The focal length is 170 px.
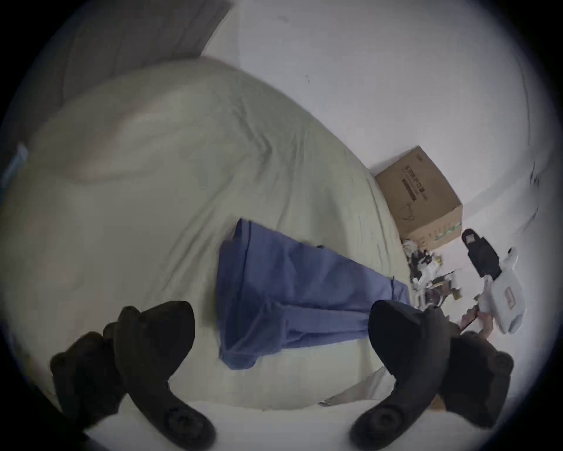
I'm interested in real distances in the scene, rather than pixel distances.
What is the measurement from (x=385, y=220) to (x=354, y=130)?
2.087 feet

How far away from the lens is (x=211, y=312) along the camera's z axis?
0.141m

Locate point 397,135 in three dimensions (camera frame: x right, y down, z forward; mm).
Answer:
(829, -652, 894)

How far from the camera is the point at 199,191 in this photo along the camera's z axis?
192mm

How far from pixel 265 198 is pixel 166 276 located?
0.595 feet

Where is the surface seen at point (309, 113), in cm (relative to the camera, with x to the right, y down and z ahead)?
(16.5, -67.3, 84.1)

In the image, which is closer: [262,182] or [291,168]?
[262,182]

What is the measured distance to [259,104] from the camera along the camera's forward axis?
44.7 centimetres

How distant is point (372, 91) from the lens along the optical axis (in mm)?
677

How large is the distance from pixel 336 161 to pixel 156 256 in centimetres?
66.7

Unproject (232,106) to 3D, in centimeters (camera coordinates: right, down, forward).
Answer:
(-12.6, -30.6, 34.2)

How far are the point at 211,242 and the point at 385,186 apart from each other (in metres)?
1.337

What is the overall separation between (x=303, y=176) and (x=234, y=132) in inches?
7.14

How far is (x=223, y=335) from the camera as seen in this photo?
131mm

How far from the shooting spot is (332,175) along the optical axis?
507 mm

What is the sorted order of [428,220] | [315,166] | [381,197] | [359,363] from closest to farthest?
1. [359,363]
2. [315,166]
3. [428,220]
4. [381,197]

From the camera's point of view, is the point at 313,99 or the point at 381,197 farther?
the point at 381,197

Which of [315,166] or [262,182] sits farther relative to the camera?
[315,166]

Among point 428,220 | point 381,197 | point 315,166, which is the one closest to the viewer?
point 315,166

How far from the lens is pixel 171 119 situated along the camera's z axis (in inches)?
8.21

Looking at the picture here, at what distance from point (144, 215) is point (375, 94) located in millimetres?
1193

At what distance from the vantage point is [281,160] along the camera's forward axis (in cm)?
34.7

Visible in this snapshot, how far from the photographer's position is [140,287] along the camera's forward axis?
0.108 m
